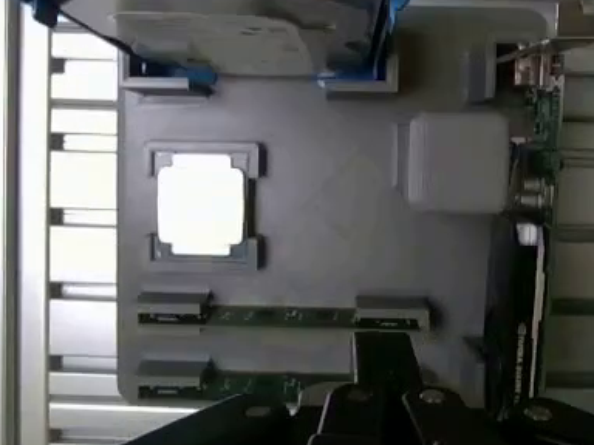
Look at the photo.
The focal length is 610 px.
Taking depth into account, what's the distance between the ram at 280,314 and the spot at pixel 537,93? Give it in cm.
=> 16.5 centimeters
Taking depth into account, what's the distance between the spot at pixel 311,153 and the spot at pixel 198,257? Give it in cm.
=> 7.7 centimeters
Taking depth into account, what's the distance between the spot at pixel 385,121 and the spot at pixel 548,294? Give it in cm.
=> 11.8 centimeters
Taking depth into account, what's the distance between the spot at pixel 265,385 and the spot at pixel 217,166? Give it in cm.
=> 11.7 centimeters
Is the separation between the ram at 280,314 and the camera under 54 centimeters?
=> yes
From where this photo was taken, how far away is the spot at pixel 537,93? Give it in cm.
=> 23.4 centimeters
